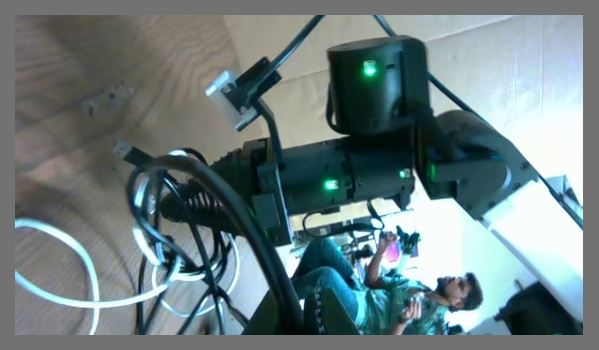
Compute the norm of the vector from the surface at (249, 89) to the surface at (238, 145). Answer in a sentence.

In the real scene, the surface at (249, 89) and the surface at (238, 145) are separated by 44.3 centimetres, point to point.

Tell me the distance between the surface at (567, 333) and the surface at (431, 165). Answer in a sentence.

Measured point to point, the surface at (567, 333) and the surface at (431, 165) are 24.8 centimetres apart.

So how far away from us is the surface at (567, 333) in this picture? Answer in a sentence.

Relative to the camera, the surface at (567, 333) sits at a depth of 32.7 centimetres.

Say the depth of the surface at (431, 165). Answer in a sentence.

Relative to the camera, the surface at (431, 165) sits at a depth of 24.3 centimetres.

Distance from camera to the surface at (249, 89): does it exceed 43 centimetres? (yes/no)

No.

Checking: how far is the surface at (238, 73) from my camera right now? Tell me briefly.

The camera depth at the surface at (238, 73) is 79.2 centimetres.

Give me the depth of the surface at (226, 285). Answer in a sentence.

The surface at (226, 285) appears at a camera distance of 49.4 centimetres.

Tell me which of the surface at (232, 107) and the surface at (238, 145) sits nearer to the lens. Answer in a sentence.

Of the two, the surface at (232, 107) and the surface at (238, 145), the one nearest the camera is the surface at (232, 107).

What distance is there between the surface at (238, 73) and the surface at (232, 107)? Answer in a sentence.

The estimated distance from the surface at (232, 107) to the surface at (238, 73) is 57.2 centimetres.

